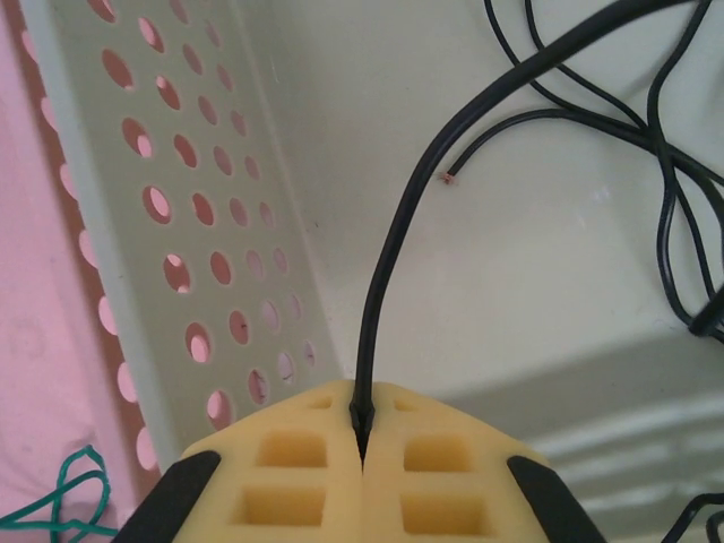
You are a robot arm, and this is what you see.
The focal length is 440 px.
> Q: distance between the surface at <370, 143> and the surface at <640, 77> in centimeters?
Around 8.0 centimetres, point to point.
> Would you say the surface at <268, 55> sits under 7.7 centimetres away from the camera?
No.
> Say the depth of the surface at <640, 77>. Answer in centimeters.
Maybe 12.5 centimetres.
